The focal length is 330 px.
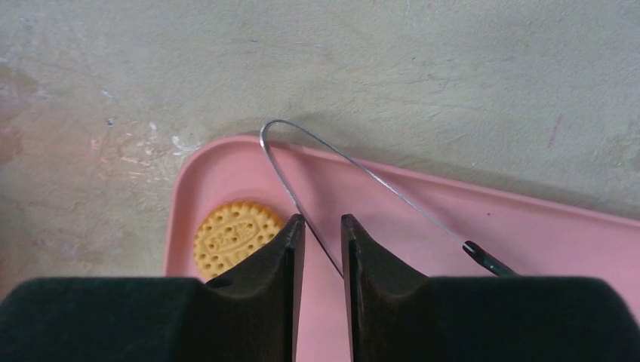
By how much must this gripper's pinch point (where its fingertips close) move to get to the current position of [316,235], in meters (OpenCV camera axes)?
(-0.003, 0.010, 0.020)

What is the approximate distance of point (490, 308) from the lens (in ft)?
0.105

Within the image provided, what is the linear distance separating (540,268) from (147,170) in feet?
0.708

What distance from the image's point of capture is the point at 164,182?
0.537 feet

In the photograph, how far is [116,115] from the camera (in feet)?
0.513

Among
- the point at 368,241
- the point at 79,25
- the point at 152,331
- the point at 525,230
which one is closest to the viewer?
the point at 152,331

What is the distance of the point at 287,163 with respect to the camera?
0.162m

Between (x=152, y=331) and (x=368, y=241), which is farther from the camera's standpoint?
(x=368, y=241)

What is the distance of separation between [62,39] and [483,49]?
198mm

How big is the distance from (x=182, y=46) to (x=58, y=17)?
5.6 centimetres

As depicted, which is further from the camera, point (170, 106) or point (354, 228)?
point (170, 106)

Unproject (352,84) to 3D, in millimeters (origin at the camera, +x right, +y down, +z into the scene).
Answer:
(13, -49, 158)

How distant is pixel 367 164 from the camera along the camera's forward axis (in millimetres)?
161

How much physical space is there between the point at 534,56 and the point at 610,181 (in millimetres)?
80

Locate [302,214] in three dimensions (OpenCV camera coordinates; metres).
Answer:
(-0.012, 0.014, 0.166)

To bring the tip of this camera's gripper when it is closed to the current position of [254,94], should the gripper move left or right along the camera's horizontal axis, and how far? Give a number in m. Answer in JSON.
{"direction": "left", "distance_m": 0.033}

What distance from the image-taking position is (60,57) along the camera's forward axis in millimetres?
150

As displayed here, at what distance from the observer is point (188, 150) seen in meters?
0.161

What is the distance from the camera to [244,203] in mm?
159

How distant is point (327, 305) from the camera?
17.8cm

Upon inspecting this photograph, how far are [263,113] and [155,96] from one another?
0.052m

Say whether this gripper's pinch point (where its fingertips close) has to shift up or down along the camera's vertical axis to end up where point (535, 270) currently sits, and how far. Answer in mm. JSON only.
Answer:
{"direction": "down", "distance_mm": 32}

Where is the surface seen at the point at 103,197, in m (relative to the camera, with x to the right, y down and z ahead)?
(-0.112, 0.005, 0.164)

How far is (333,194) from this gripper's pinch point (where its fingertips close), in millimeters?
21

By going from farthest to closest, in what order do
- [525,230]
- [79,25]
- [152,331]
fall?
1. [525,230]
2. [79,25]
3. [152,331]

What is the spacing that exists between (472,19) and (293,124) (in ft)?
0.325

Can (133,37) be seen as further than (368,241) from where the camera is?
Yes
